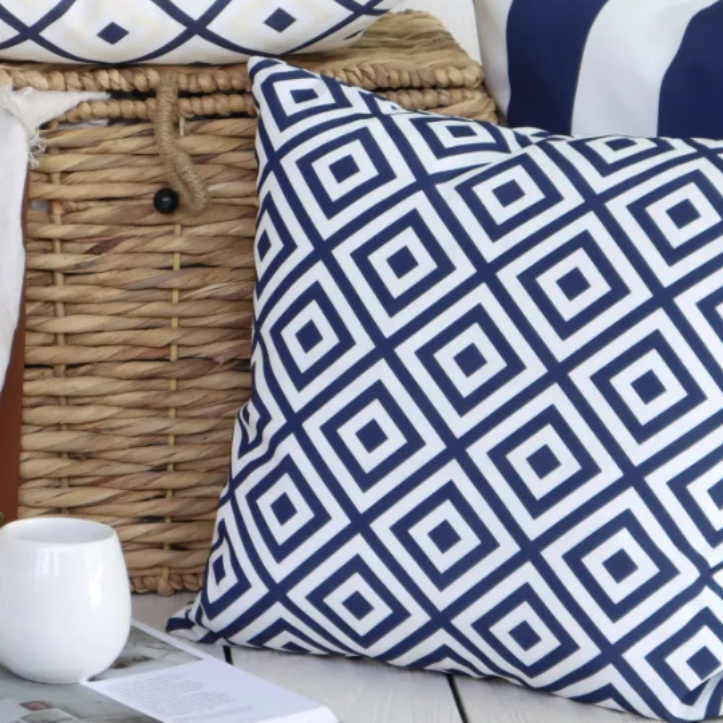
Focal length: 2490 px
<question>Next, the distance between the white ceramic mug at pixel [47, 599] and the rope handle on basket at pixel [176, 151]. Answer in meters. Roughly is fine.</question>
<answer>approx. 0.36 m</answer>
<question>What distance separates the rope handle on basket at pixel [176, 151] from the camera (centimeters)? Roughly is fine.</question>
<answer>approx. 183 cm</answer>
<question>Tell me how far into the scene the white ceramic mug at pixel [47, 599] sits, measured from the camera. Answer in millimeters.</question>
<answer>approx. 1648 mm</answer>
